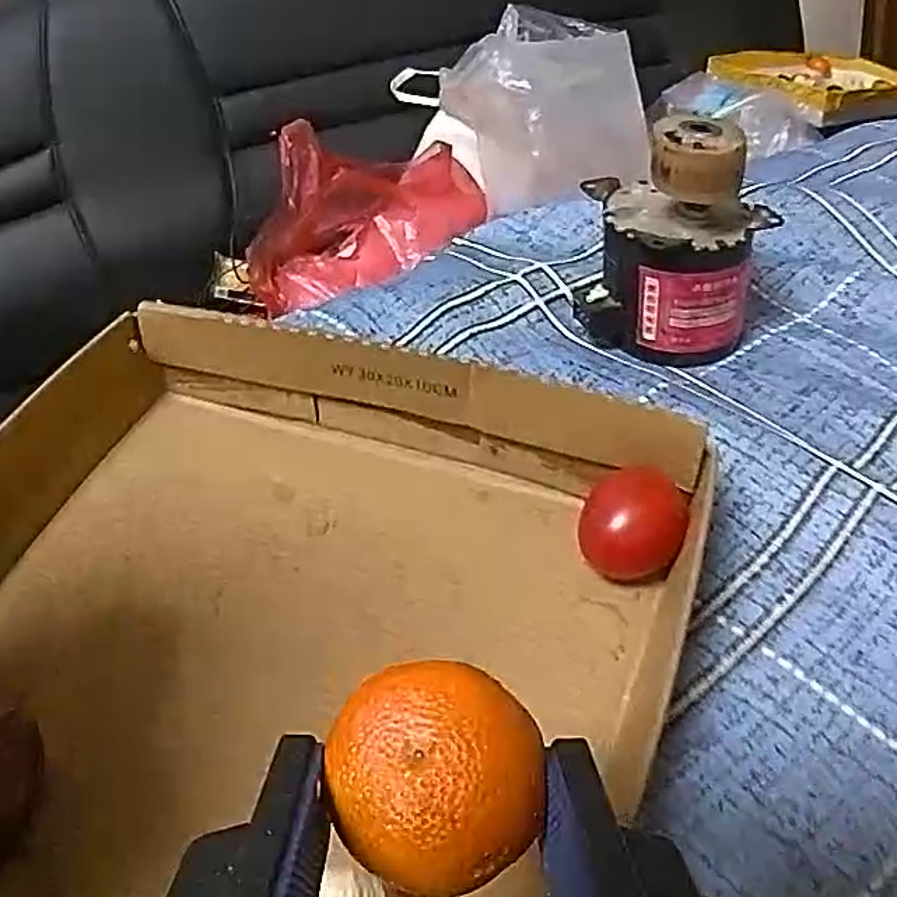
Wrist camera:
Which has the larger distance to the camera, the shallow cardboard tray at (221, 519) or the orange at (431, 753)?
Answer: the shallow cardboard tray
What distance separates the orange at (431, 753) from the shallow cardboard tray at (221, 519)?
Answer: 17.4 cm
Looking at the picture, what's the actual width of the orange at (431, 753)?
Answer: 2.8 cm
